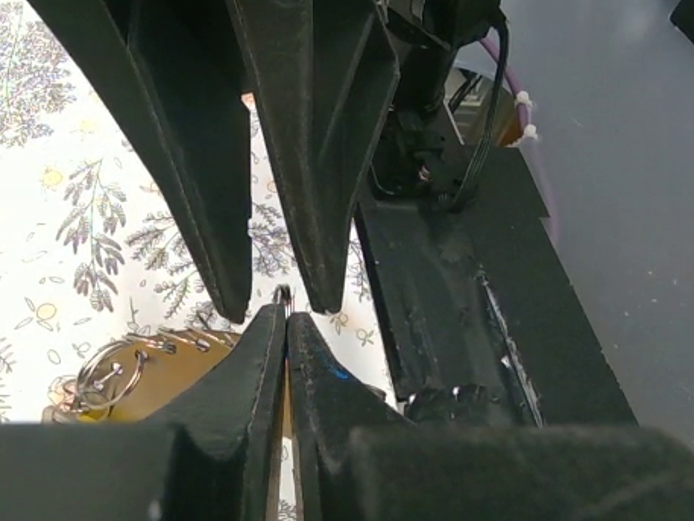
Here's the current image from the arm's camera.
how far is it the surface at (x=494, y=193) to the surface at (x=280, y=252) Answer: 15.4 centimetres
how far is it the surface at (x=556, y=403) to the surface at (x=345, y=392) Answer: 25.2 centimetres
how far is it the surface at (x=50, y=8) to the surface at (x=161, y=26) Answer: 2.6 centimetres
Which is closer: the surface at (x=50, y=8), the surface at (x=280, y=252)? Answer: the surface at (x=50, y=8)
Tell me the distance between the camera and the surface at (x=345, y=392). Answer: 9.1 centimetres
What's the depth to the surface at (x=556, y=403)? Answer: 31.3 centimetres
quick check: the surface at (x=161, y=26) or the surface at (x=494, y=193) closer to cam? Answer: the surface at (x=161, y=26)
